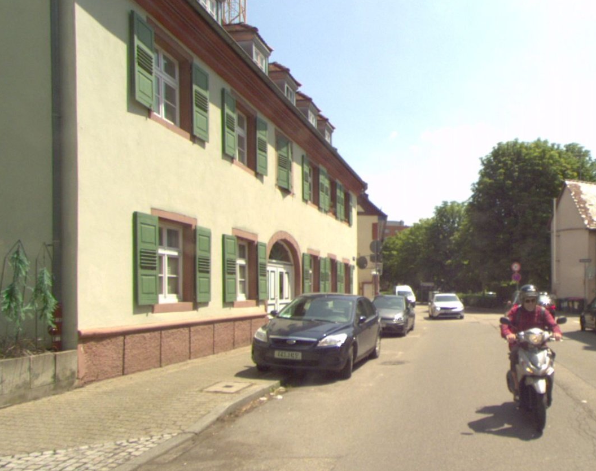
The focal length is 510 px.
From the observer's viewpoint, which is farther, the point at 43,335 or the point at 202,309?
the point at 202,309

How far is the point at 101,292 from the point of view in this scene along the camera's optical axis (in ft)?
29.7

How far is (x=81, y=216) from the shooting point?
8797 mm

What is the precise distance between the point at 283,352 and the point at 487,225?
35.8 m

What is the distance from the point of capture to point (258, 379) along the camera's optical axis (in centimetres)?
950

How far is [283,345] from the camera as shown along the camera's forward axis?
8.91 metres

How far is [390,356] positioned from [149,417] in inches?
288

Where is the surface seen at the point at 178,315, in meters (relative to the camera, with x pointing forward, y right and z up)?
(11.01, -2.16, -1.61)

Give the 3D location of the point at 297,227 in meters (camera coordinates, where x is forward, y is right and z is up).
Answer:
(17.87, 0.21, 0.24)

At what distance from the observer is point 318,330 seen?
9489 mm

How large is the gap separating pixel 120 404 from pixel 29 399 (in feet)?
3.27

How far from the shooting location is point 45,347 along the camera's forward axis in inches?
332

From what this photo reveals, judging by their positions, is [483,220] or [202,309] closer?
[202,309]

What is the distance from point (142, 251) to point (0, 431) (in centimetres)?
385

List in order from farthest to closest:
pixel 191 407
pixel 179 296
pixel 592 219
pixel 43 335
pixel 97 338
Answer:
pixel 592 219, pixel 179 296, pixel 97 338, pixel 43 335, pixel 191 407

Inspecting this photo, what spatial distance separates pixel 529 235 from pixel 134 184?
3465 centimetres

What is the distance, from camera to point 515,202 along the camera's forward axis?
39033 mm

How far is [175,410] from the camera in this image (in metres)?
7.36

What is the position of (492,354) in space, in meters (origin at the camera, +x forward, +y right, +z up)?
(11.97, 4.87, -2.94)

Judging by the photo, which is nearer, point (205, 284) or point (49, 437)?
point (49, 437)

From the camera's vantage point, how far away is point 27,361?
315 inches

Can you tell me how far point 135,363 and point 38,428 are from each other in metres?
2.89

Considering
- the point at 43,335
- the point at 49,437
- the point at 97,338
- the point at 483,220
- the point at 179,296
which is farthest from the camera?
the point at 483,220
